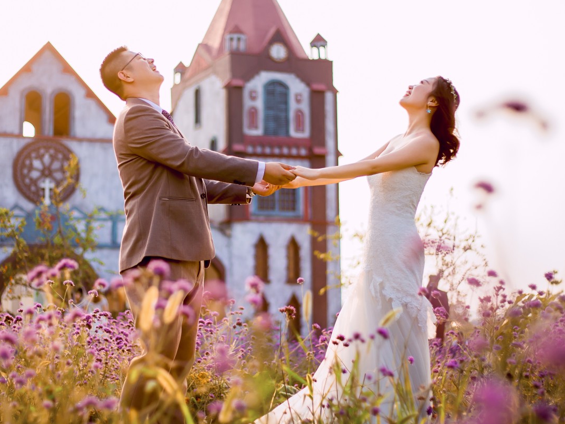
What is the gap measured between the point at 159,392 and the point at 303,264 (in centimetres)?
2351

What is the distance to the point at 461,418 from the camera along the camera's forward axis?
4143mm

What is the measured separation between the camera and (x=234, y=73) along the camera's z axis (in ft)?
92.7

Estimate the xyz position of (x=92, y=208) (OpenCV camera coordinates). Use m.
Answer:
(-5.83, -0.09, 23.69)

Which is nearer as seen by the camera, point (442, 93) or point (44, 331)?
point (44, 331)

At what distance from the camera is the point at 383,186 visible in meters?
4.95

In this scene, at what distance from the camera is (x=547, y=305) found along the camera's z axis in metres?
5.18

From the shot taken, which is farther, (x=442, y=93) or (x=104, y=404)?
(x=442, y=93)

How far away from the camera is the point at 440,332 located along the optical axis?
5641mm

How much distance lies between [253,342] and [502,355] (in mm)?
3227

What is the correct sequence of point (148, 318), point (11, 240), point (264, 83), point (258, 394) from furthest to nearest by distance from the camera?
point (264, 83) > point (11, 240) > point (258, 394) > point (148, 318)

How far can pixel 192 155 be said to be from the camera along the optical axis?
445 cm

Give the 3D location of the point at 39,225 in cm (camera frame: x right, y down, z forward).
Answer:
(-588, 32, 1864)

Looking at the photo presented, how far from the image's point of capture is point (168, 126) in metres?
4.62

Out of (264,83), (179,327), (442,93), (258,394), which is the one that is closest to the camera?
(258,394)

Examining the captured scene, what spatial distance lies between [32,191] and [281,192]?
8.85 metres

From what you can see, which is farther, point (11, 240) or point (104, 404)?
point (11, 240)

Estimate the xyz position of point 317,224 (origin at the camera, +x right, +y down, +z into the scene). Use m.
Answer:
(1.23, 0.44, 27.93)

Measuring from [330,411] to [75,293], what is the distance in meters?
3.11

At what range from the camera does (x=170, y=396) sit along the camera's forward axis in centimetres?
256

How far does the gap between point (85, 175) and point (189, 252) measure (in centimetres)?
2038

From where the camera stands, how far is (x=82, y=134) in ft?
79.3

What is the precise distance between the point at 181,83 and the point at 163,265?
30.9 m
